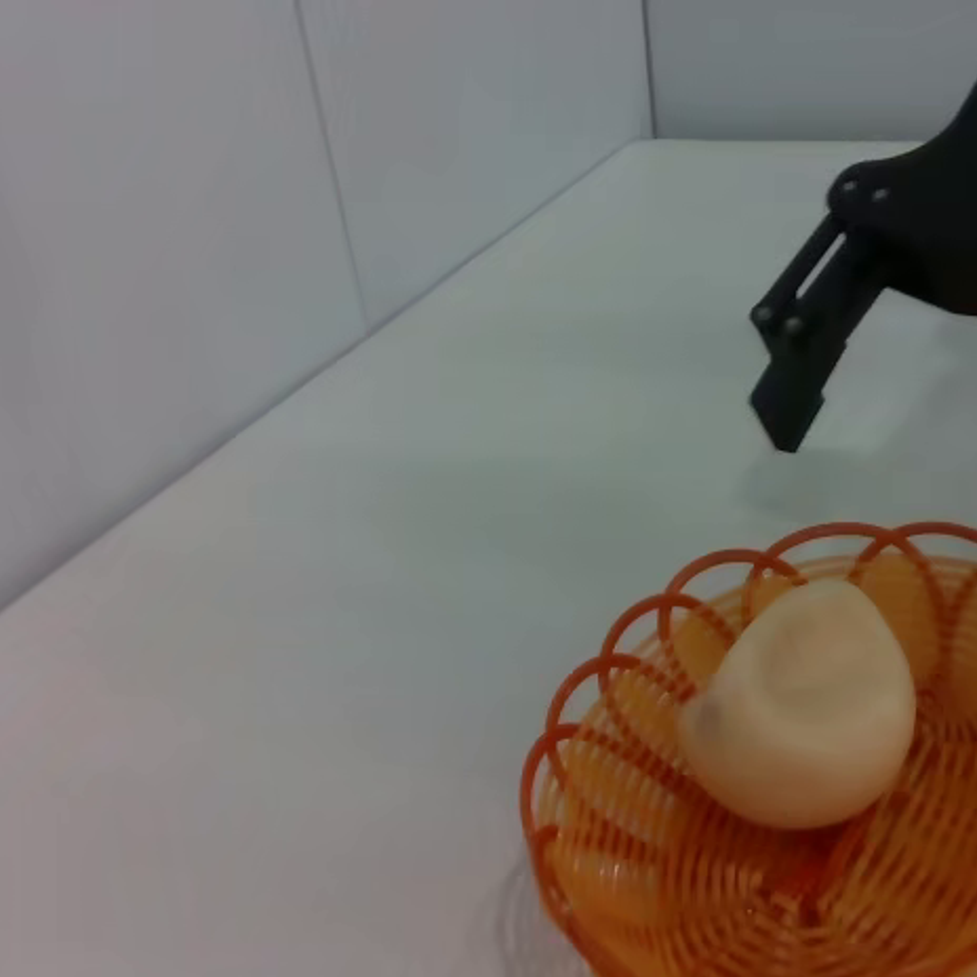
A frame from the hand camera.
Give me the width of the pastry @ (803, 706), please. No need to be exact. Tell me briefly.
Around 2 inches, I'd say.
What distance separates the pastry @ (803, 706) from the camera? No need to be exact. Tell me briefly.
11 inches from the camera.
How far into the scene is the basket @ (601, 832), counting from the camera? No need to be exact. Tell me briefly.
11 inches, roughly.
how far is the basket @ (601, 832) from the pastry @ (803, 706) in real life
No need to be exact. Tell me briefly.
Looks like 2 inches.
